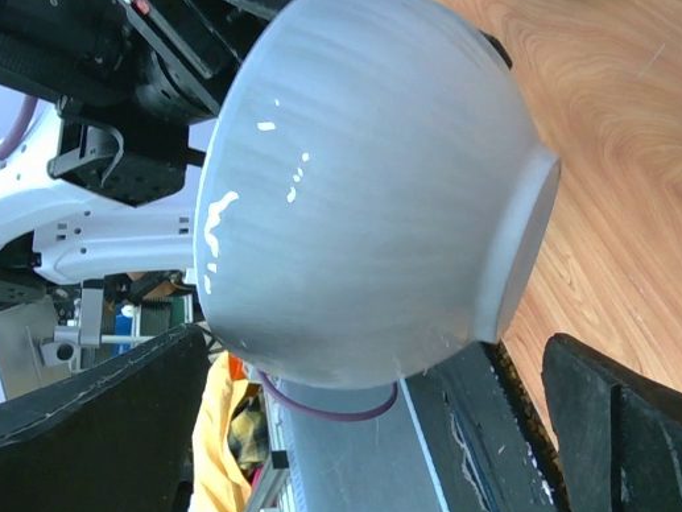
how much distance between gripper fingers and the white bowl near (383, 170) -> The white bowl near (383, 170) is located 1.9 inches from the end effector's fingertips.
